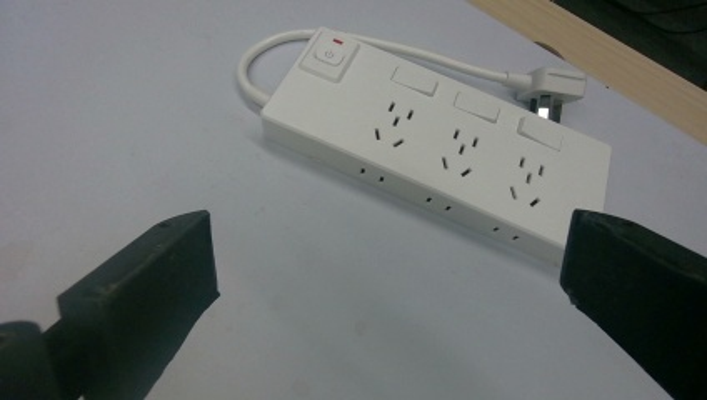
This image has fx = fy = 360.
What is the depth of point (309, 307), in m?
0.198
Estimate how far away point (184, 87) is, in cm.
24.7
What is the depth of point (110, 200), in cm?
20.9
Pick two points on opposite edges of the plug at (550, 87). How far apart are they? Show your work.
True size ≈ 3.7 cm
Edges: (529, 74), (571, 101)
Size in pixels = sqrt((571 - 529)^2 + (101 - 74)^2) = 50 px
